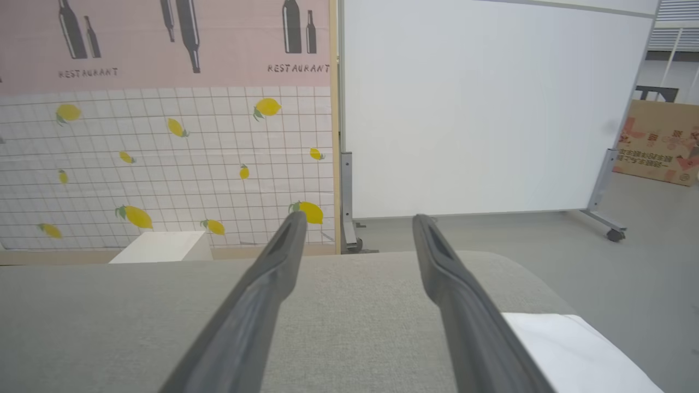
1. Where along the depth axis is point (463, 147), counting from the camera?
About 104.8 centimeters
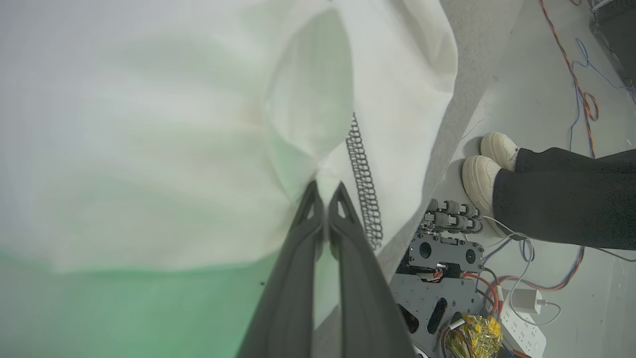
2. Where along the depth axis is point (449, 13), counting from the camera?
About 19.9 centimeters
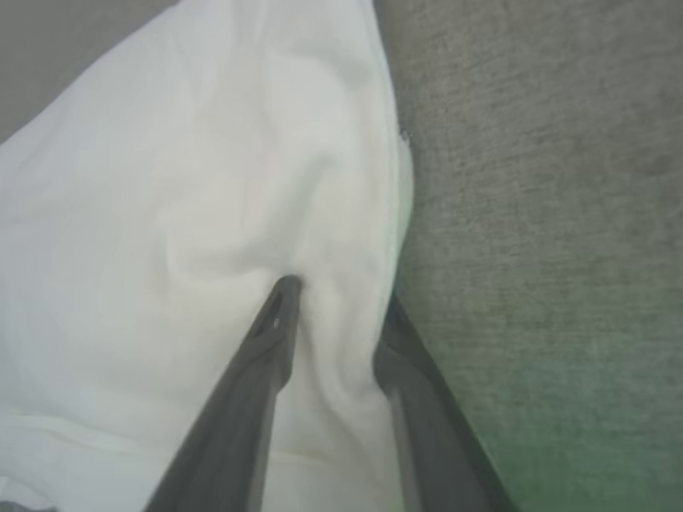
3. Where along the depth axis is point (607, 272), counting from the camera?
About 7.5 centimeters
